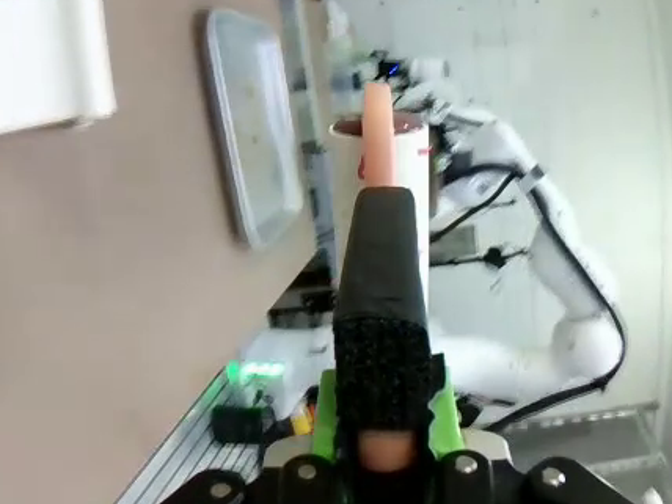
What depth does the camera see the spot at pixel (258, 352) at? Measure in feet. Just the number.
3.6
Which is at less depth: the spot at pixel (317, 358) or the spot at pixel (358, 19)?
spot at pixel (317, 358)
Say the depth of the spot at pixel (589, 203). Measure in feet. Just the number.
11.9
